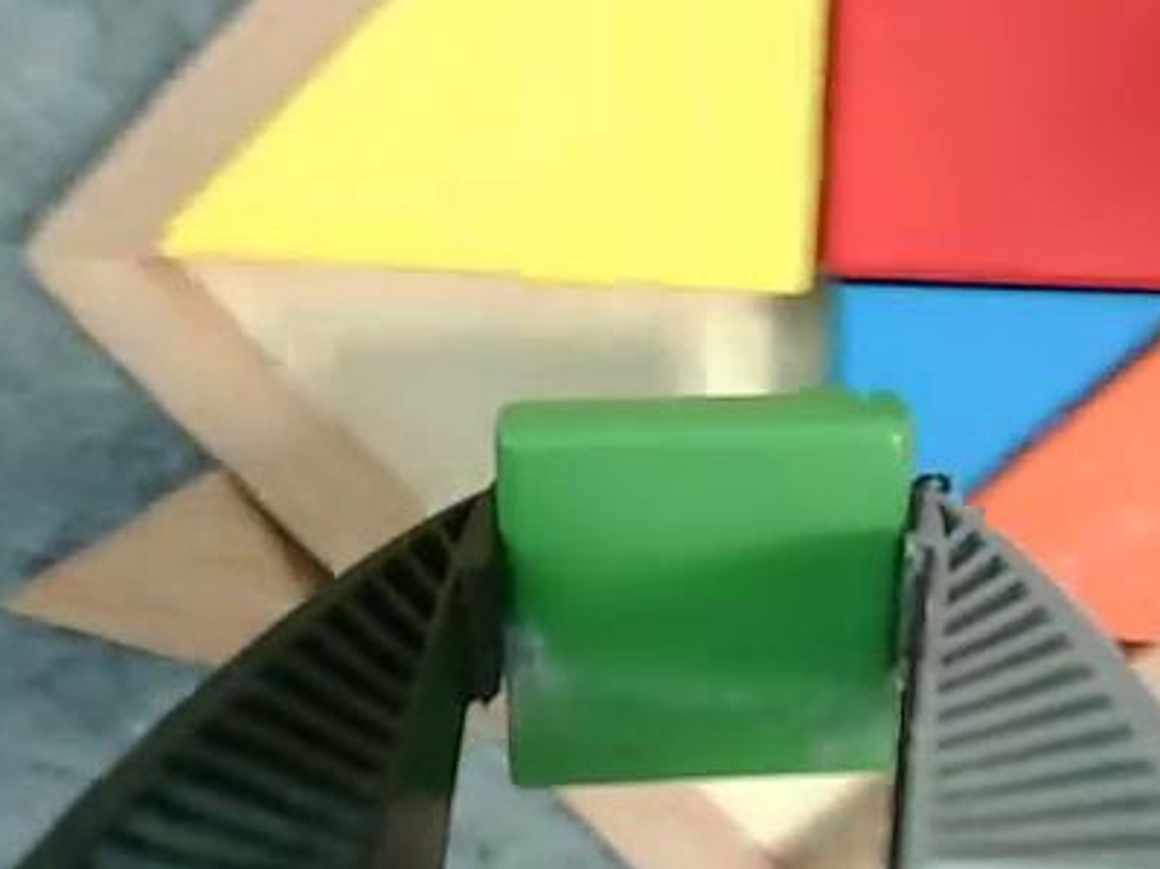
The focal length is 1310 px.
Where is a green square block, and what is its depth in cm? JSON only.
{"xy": [702, 544], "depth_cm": 11.8}
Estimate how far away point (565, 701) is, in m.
0.124
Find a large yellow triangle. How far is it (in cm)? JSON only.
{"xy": [577, 100], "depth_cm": 13.2}
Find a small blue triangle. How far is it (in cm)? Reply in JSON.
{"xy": [992, 361], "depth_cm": 13.3}
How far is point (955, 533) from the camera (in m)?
0.112
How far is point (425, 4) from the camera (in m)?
0.132
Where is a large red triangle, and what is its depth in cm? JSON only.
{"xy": [1082, 94], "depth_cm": 12.6}
